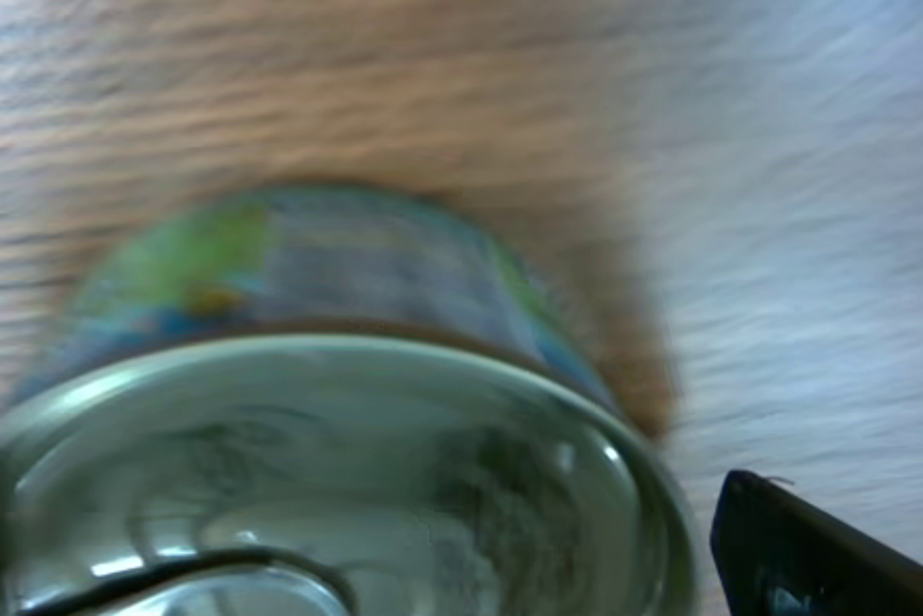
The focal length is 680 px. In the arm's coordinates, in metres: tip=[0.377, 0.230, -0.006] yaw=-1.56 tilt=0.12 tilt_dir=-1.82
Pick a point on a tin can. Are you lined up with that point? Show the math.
Tin can: at (310, 442)
Spot straight below the gripper: (388, 499)
Error right in the picture ≈ -0.010 m
Error up in the picture ≈ 0.020 m
Picture right, in the arm's axes = (cos(yaw), sin(yaw)) = (cos(-1.56), sin(-1.56)) = (0.011, -1.000)
Picture up, in the arm's axes = (-sin(yaw), cos(yaw)) = (1.000, 0.011)
Move = error right · picture right + error up · picture up = -0.010 · (0.011, -1.000) + 0.020 · (1.000, 0.011) = (0.020, 0.010) m
Target = tip + move = (0.377, 0.230) + (0.020, 0.010) = (0.397, 0.240) m
Length of the move = √(0.020² + 0.010²) = 0.022 m
Lined up (within 0.02 m)? 0.022 ≥ 0.02, so no
